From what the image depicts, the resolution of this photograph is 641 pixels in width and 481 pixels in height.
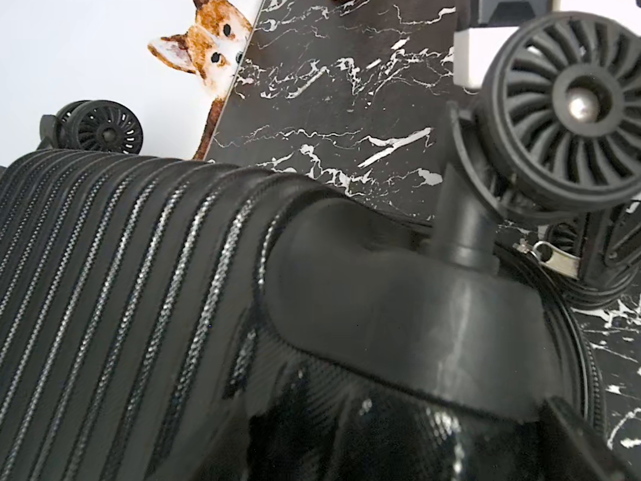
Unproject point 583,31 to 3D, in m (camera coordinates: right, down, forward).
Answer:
(0.064, -0.048, 0.083)

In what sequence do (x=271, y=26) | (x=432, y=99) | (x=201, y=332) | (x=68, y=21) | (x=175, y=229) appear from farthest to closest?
(x=271, y=26) → (x=68, y=21) → (x=432, y=99) → (x=175, y=229) → (x=201, y=332)

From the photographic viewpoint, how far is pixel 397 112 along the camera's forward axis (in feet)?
1.238

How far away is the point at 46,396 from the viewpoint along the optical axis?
0.169 metres

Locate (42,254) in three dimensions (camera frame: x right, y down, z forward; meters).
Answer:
(-0.122, 0.004, 0.209)

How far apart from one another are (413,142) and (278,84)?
0.233 meters

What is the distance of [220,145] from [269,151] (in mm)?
97

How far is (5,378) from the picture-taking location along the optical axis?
191 millimetres

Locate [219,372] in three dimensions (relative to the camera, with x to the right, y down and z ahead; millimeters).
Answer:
(-27, 34, 124)

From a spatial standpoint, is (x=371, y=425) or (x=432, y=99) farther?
(x=432, y=99)

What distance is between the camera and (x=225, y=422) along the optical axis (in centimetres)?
9.3

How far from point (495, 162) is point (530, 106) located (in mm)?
15

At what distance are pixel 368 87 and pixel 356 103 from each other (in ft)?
0.067

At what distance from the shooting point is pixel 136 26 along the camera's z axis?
0.532 metres

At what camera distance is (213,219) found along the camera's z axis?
5.71 inches

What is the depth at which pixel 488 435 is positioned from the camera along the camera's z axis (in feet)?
0.265

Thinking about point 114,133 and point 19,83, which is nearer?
point 114,133

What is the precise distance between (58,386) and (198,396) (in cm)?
7.0

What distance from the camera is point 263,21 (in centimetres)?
58.5

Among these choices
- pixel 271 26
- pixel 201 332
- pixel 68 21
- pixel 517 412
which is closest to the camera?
pixel 517 412

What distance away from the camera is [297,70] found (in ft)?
1.629

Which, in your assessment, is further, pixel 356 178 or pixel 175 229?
pixel 356 178

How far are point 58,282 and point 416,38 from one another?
357mm
